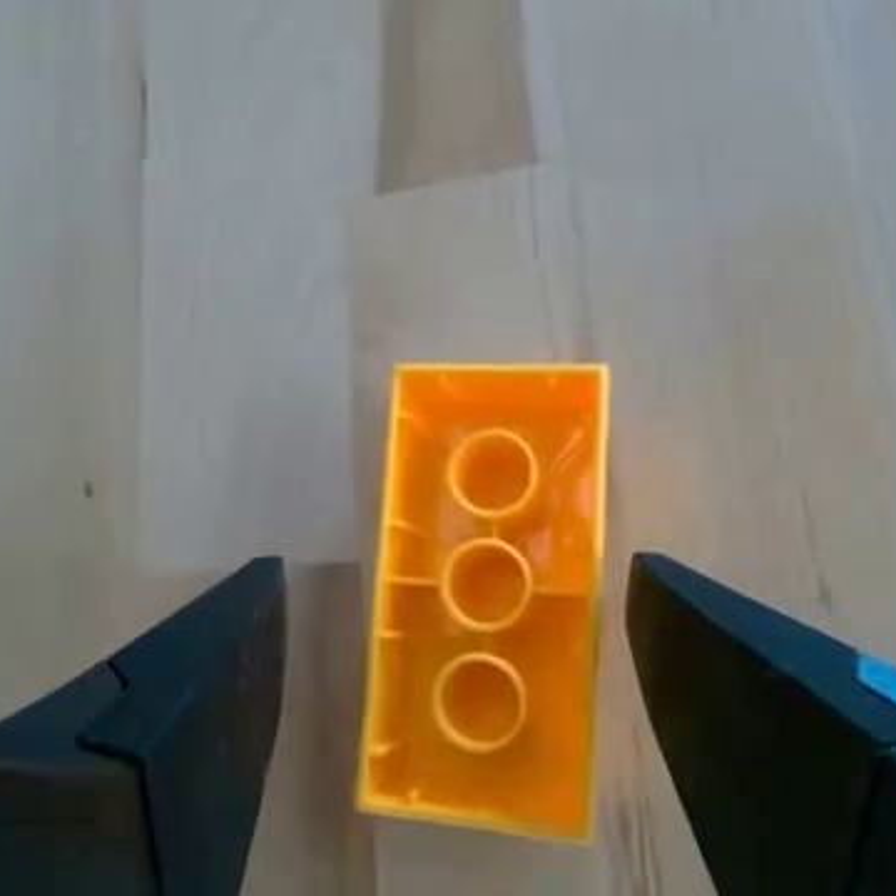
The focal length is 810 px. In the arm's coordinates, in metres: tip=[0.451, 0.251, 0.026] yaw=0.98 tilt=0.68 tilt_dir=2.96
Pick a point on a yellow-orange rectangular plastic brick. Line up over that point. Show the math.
Yellow-orange rectangular plastic brick: pixel (491, 521)
Going straight down, the gripper lands at: (471, 590)
Error right in the picture ≈ 0.003 m
Error up in the picture ≈ 0.010 m
Picture right, in the arm's axes = (cos(yaw), sin(yaw)) = (cos(0.98), sin(0.98)) = (0.557, 0.830)
Picture up, in the arm's axes = (-sin(yaw), cos(yaw)) = (-0.830, 0.557)
Move = error right × picture right + error up × picture up = 0.003 × (0.557, 0.830) + 0.010 × (-0.830, 0.557) = (-0.007, 0.008) m
Goal = tip + move = (0.451, 0.251) + (-0.007, 0.008) = (0.444, 0.259) m
Length of the move = √((-0.007)² + 0.008²) = 0.011 m
Lined up before the move (within 0.02 m)? 0.011 < 0.02, so yes
